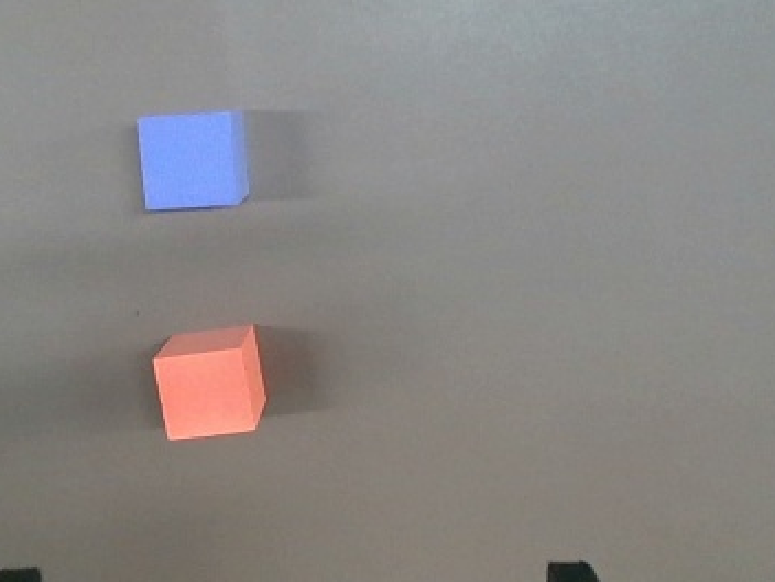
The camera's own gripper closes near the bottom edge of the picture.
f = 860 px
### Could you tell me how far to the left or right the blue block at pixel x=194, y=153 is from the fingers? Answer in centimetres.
8.7 cm left.

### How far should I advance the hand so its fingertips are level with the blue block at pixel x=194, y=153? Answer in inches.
15.7 in from the fingertips.

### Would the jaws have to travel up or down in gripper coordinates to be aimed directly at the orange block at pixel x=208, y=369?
Move down.

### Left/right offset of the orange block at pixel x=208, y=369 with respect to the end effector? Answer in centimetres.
Looks like 8.3 cm left.

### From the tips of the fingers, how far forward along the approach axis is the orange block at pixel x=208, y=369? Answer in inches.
Still 16.1 in.

